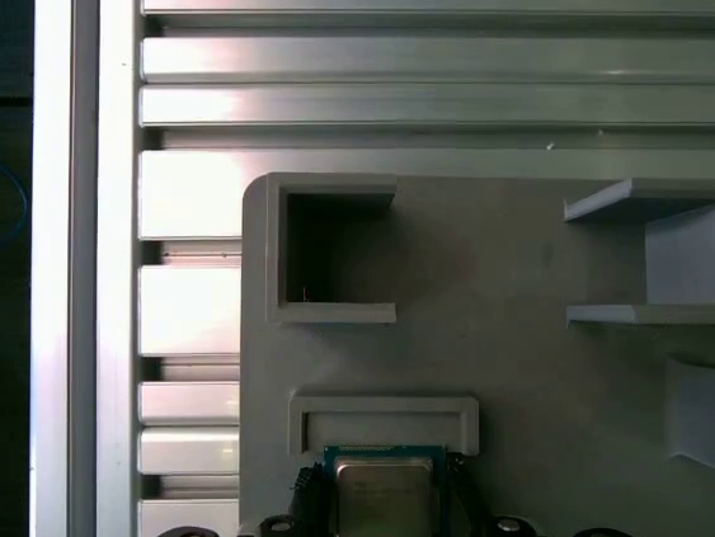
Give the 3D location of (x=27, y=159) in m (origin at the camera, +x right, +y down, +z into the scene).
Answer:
(-0.686, -0.227, 1.036)

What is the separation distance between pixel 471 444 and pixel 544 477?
3.2 cm

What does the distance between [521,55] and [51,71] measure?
16.5 centimetres

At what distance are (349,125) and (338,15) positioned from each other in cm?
4.0

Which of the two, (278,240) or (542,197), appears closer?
(278,240)

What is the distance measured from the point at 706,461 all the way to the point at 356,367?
0.363ft

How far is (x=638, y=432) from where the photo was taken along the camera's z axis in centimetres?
16.5

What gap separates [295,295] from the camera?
5.56 inches

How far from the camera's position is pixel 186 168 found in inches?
6.85

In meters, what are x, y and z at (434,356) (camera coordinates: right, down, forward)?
(0.025, 0.029, 0.164)

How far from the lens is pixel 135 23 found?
17.7 centimetres

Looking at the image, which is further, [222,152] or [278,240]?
[222,152]

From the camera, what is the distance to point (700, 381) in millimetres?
152

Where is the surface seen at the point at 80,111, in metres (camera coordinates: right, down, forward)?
(-0.097, -0.055, 0.175)

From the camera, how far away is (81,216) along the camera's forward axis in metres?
0.173

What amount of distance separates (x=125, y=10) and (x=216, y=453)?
158 millimetres

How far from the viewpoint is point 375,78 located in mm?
178

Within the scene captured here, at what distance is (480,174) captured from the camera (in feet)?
0.577

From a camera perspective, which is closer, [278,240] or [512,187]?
[278,240]

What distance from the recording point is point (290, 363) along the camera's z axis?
0.163m

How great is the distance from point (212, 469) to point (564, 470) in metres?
0.118
